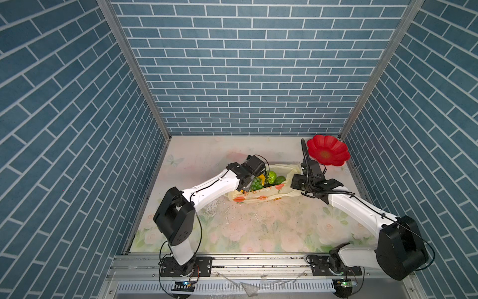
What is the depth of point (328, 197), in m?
0.602
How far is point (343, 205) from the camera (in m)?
0.562
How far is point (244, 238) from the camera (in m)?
0.827
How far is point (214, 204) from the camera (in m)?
0.927
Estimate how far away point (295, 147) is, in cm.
118.5
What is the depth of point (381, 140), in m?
0.914
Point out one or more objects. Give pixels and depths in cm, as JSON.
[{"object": "red flower-shaped plate", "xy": [329, 150], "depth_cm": 116.9}]
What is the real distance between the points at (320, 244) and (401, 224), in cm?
43.0
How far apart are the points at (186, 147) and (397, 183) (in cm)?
113.8
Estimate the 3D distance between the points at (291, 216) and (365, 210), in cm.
43.5
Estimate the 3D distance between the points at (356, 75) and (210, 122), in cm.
86.9
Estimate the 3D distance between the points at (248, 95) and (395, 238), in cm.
86.8
